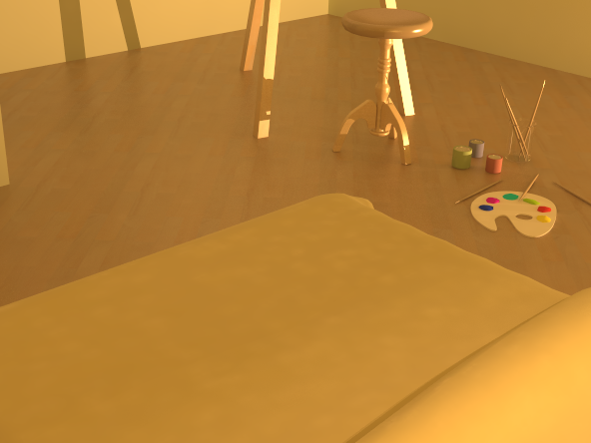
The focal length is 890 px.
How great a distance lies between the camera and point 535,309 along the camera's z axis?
5.57ft

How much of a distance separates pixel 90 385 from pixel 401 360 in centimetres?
53

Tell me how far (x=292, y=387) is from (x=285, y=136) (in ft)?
7.95

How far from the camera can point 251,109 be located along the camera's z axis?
4.11 metres

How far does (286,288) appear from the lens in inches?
68.6

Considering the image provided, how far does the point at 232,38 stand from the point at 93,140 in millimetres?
1881

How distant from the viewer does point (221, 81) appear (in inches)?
178

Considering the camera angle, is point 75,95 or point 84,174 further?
point 75,95

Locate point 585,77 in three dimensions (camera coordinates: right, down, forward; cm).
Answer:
(152, -76, 472)

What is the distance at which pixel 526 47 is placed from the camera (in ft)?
16.2

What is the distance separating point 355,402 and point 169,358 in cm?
33

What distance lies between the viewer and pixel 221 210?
10.1ft

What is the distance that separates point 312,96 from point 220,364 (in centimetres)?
294

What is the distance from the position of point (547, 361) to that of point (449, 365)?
163 millimetres

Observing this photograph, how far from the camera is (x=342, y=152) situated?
3630 millimetres

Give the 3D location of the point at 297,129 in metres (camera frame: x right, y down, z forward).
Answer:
(0.01, -0.40, 3.87)

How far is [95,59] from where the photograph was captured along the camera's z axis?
485 cm

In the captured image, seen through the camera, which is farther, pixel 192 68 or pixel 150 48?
pixel 150 48

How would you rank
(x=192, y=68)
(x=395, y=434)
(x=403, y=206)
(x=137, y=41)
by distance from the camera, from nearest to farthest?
(x=395, y=434), (x=403, y=206), (x=192, y=68), (x=137, y=41)

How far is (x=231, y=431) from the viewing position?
4.40 feet

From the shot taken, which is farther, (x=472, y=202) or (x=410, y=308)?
(x=472, y=202)

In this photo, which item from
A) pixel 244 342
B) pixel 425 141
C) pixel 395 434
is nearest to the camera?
pixel 395 434

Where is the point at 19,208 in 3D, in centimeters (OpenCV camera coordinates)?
(-96, -5, 306)
